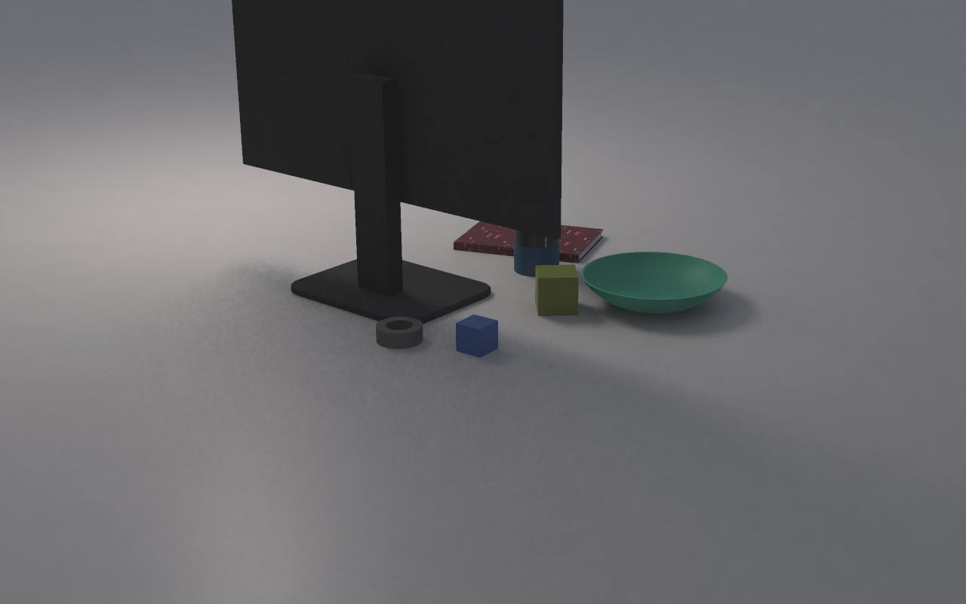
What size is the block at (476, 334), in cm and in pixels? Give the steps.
Actual size ~ 4.9 cm
Opposite edges: (476, 315), (476, 356)
Apparent size = 356 - 315 = 41 px
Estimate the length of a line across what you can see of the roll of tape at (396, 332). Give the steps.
Actual size ~ 5.3 cm
Opposite edges: (376, 332), (422, 332)
Apparent size = 422 - 376 = 46 px
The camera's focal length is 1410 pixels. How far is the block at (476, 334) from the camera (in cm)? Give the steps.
Distance from the camera = focal length * actual size / apparent size = 1410 * 4.9 / 41 = 168.5 cm
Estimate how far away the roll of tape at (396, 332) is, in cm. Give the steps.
Distance from the camera = focal length * actual size / apparent size = 1410 * 5.3 / 46 = 162.5 cm
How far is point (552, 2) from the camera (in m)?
1.512
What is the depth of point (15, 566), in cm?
118.4
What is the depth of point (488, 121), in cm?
161.6
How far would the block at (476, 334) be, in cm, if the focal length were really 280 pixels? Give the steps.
Distance from the camera = focal length * actual size / apparent size = 280 * 4.9 / 41 = 33.5 cm
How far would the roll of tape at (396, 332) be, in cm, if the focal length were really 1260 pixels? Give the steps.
Distance from the camera = focal length * actual size / apparent size = 1260 * 5.3 / 46 = 145.2 cm
